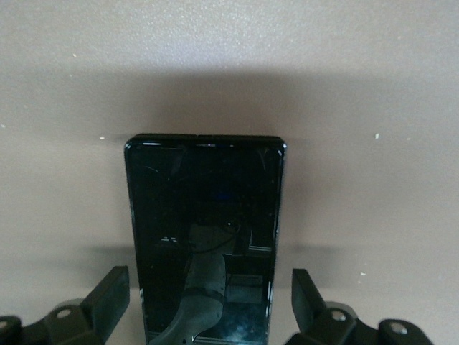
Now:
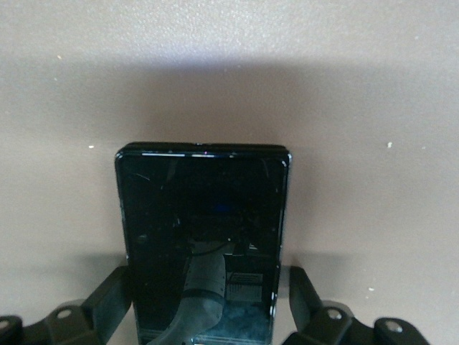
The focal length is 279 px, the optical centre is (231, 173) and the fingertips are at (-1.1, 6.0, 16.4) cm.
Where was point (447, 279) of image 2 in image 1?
[432, 266]
